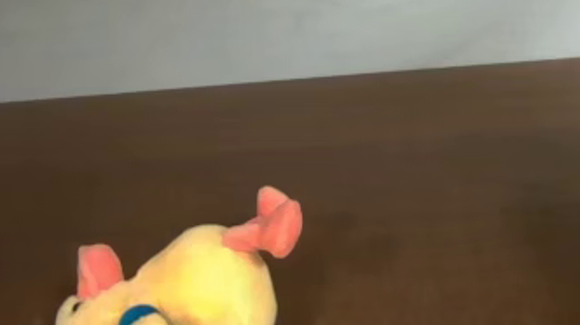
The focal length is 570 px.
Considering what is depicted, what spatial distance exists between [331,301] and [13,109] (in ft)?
1.620

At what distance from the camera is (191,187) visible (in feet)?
1.537

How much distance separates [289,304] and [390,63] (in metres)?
0.346

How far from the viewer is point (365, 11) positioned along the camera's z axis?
1.901 ft

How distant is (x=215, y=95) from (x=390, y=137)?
21.6 centimetres

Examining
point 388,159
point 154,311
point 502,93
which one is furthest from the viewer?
point 502,93

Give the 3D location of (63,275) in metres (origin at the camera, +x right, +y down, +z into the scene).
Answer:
(-0.151, 0.076, 0.395)

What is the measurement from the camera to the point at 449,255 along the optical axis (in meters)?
0.354

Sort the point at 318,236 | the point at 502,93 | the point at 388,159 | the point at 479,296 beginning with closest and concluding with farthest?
the point at 479,296 → the point at 318,236 → the point at 388,159 → the point at 502,93

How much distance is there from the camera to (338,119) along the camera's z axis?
533 millimetres

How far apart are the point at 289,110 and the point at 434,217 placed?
0.729 ft

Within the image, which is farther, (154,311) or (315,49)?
(315,49)

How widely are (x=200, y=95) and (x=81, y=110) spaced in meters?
0.131

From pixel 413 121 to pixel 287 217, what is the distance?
0.759ft

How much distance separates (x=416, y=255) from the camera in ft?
1.175

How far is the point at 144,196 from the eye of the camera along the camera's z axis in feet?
1.529

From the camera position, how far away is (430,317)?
31.4 centimetres

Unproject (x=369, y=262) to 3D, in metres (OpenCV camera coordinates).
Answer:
(0.051, 0.064, 0.360)

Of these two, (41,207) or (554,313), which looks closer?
(554,313)

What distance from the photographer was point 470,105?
0.520m

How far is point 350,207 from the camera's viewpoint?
1.355 feet

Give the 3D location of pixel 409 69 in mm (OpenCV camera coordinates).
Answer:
(131, -102, 608)

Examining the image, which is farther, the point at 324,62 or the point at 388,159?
the point at 324,62
